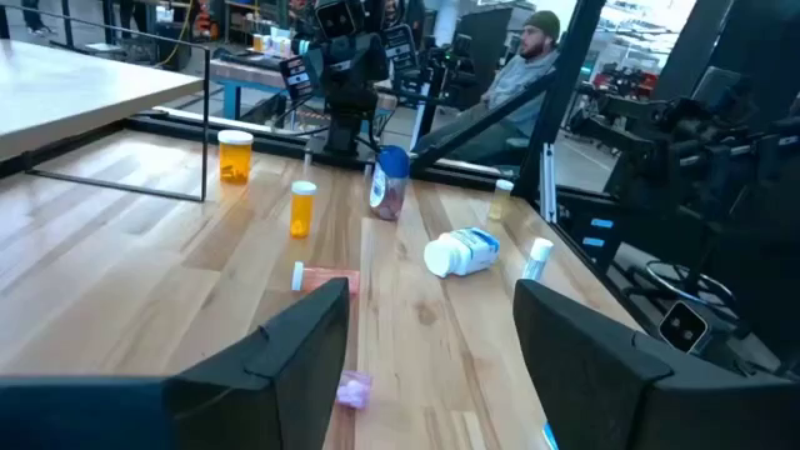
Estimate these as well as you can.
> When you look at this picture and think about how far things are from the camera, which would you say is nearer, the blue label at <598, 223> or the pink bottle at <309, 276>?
pink bottle
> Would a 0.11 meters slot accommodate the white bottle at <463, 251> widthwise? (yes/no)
yes
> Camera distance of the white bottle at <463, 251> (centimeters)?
45.6
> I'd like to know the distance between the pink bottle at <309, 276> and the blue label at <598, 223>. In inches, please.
26.0
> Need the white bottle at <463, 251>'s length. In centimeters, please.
9.0
